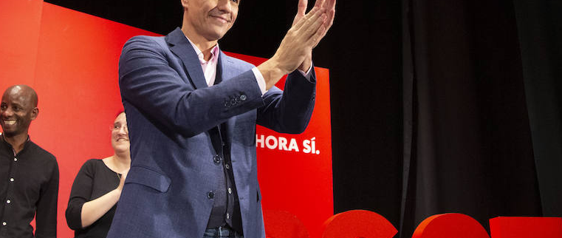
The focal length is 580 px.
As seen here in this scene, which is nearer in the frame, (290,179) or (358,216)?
(358,216)

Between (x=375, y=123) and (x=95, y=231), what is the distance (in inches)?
192

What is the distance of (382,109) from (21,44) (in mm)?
4664

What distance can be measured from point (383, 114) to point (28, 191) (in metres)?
5.06

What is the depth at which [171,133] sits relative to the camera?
57.3 inches

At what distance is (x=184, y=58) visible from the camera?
163cm

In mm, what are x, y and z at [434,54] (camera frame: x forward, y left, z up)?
(6432, -1597, 691)

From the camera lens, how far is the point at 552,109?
568 centimetres

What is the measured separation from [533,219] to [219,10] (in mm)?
3319

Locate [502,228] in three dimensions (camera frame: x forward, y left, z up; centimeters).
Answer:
(415, -144, -71)

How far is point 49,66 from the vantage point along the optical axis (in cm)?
415

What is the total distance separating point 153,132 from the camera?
1.47 meters

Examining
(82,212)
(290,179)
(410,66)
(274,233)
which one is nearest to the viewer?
(82,212)

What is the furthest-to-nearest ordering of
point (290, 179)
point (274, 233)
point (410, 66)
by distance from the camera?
point (410, 66), point (290, 179), point (274, 233)

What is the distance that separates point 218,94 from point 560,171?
4.97 metres

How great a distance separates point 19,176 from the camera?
316 cm

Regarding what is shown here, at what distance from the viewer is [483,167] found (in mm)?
6142

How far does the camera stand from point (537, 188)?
5.68m

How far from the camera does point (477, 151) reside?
6.17m

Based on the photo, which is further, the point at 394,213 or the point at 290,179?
the point at 394,213

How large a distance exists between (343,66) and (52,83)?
411cm

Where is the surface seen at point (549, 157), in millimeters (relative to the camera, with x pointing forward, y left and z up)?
(5597, -2340, -333)

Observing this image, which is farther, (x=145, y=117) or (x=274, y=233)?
(x=274, y=233)
